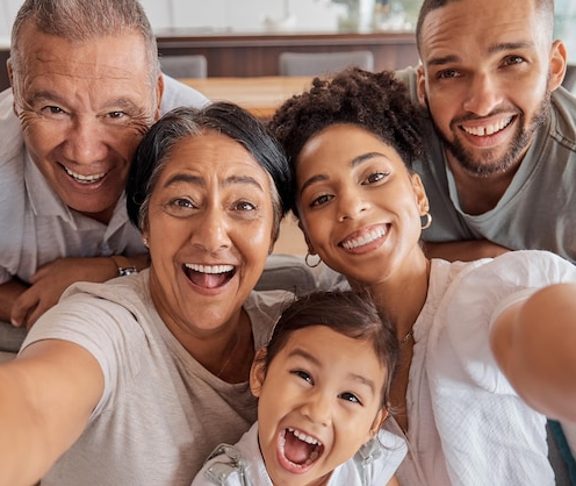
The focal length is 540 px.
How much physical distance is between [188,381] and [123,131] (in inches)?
23.2

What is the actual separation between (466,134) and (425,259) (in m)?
0.42

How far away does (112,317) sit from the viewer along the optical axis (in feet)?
3.23

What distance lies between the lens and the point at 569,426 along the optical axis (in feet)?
4.35

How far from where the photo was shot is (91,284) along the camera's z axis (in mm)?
1057

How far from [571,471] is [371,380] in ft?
2.38

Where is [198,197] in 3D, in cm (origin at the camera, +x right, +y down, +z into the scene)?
(-18, -9, 106)

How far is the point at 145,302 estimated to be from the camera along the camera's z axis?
1088 millimetres

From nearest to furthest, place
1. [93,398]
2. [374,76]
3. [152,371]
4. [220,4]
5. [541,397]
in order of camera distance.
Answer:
[541,397], [93,398], [152,371], [374,76], [220,4]

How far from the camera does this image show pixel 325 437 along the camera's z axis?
37.9 inches

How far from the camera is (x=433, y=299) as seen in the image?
46.1 inches

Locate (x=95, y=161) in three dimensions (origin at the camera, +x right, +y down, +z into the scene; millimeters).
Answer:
(-443, -188, 1261)

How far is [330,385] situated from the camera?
3.26 ft

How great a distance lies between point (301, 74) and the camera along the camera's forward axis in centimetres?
454

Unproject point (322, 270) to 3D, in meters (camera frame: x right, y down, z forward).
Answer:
(0.10, 0.08, 1.56)

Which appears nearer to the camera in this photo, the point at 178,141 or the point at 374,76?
the point at 178,141

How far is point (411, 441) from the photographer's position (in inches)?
44.2

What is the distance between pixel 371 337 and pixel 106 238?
81cm

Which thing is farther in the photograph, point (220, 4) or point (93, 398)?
point (220, 4)

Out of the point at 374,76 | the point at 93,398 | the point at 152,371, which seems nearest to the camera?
the point at 93,398

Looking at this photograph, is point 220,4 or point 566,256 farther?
point 220,4

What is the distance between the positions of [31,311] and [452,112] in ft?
4.01

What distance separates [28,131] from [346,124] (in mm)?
731
